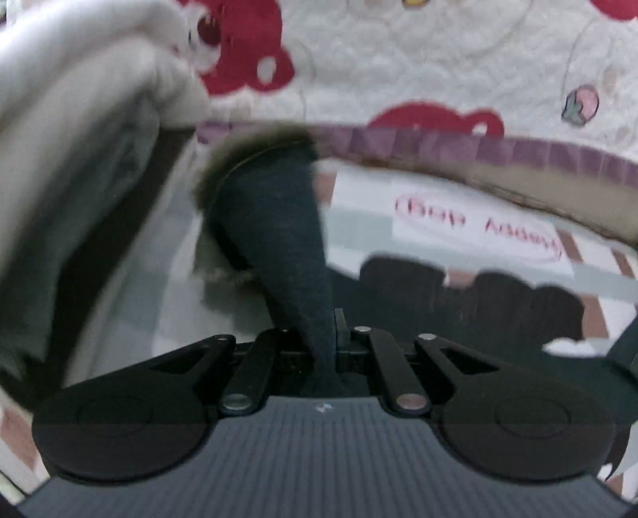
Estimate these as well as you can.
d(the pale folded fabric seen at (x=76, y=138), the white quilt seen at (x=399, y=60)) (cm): 35
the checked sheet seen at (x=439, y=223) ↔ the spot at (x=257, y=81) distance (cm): 31
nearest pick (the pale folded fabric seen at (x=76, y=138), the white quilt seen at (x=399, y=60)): pale folded fabric
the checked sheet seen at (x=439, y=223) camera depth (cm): 34
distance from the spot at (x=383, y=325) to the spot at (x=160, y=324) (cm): 19
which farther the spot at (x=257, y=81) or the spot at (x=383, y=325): spot at (x=257, y=81)
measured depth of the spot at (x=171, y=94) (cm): 21
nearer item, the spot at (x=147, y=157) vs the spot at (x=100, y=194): spot at (x=100, y=194)
